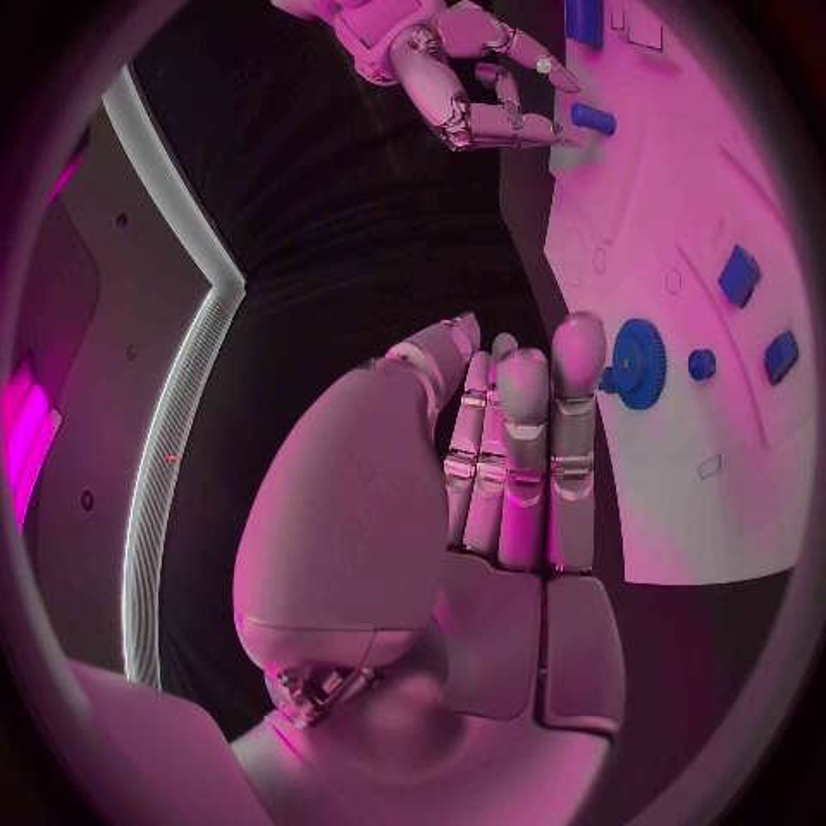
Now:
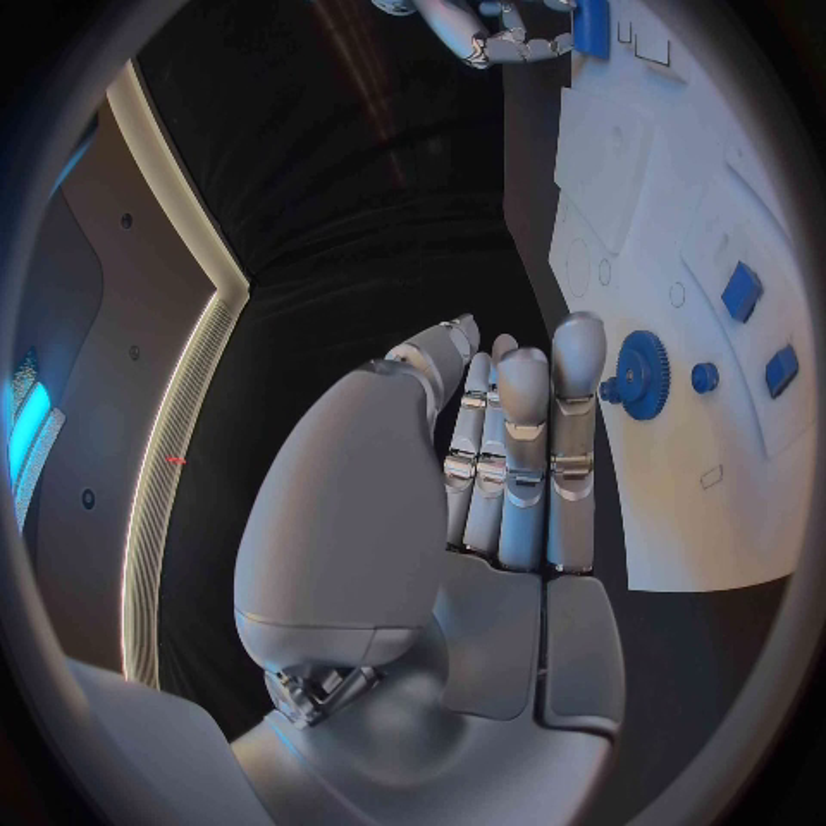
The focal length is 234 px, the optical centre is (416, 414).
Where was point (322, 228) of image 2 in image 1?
[318, 222]
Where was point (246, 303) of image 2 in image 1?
[243, 299]
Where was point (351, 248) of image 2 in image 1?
[347, 242]
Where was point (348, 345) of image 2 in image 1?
[344, 339]
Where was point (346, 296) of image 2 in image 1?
[342, 291]
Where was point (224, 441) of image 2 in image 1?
[222, 438]
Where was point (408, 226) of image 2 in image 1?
[404, 219]
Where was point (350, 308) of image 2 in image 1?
[346, 303]
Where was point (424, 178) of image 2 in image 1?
[420, 171]
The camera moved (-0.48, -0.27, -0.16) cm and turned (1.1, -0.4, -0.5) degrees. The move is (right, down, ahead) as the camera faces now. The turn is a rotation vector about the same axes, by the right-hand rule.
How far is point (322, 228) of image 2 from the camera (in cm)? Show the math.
In image 1: (318, 222)
Lens distortion: too large to triangulate
Depth by eye ~ 110.4 cm
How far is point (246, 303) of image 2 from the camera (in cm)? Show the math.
In image 1: (243, 299)
Lens distortion: too large to triangulate
Depth by eye ~ 126.2 cm
